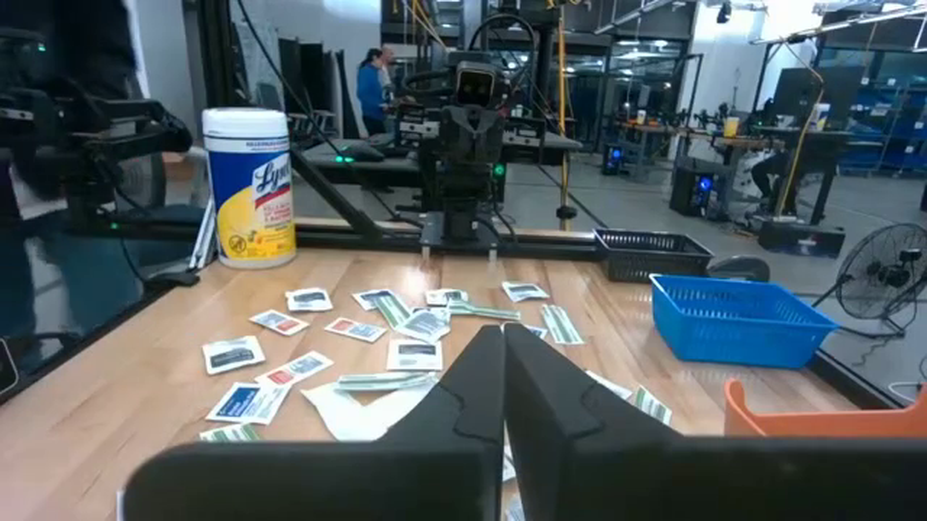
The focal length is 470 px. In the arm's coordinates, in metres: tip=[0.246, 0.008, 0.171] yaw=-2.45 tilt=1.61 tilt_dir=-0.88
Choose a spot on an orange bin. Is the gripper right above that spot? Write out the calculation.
Orange bin: at (855, 424)
Where the gripper would land: below the picture
Offset right in the picture: about 0.277 m
Offset up in the picture: about 0.177 m
Picture right, in the arm's axes = (cos(yaw), sin(yaw)) = (cos(-2.45), sin(-2.45)) = (-0.770, -0.638)
Picture up, in the arm's axes = (-sin(yaw), cos(yaw)) = (0.638, -0.770)
Move = offset right * picture right + offset up * picture up = 0.277 * (-0.770, -0.638) + 0.177 * (0.638, -0.770) = (-0.100, -0.313) m
New position = tip + move = (0.246, 0.008) + (-0.100, -0.313) = (0.146, -0.305) m
Distance to move = sqrt((-0.100)^2 + (-0.313)^2) = 0.329 m
Lined up (within 0.02 m)? 0.329 >= 0.02, so no
